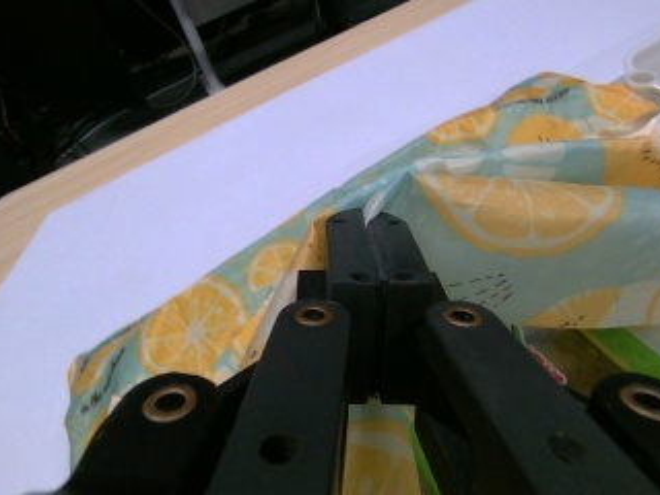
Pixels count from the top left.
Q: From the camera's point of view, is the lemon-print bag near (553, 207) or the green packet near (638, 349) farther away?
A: green packet
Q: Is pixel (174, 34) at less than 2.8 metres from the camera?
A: Yep.
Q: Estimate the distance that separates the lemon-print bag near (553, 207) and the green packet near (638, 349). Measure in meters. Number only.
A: 0.090
